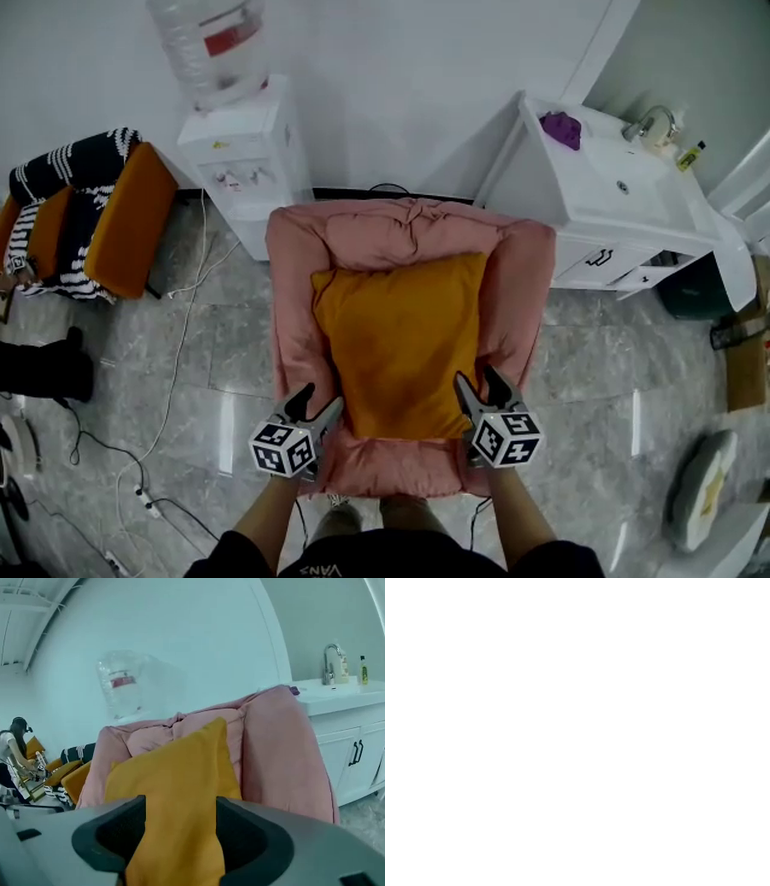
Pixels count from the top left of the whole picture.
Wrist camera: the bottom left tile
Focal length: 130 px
Operator: Pixel x=102, y=646 to the pillow seen at x=176, y=779, how far?
Robot: 145.2cm
Operator: What's the as-the-crow-flies distance from pixel x=284, y=680 to pixel x=182, y=706?
Robot: 75.6cm
Operator: Quick one: pixel x=154, y=655 nearer the lens than the pillow seen at x=176, y=779? Answer yes or no.
Robot: No
Operator: What's the camera's distance to pixel x=284, y=680?
Robot: 76.0cm
Operator: Camera-to-pixel x=195, y=652 range?
Robot: 83.6cm
Operator: Length of the straight line joining pixel x=195, y=652 and pixel x=154, y=655?
Robot: 32.7cm
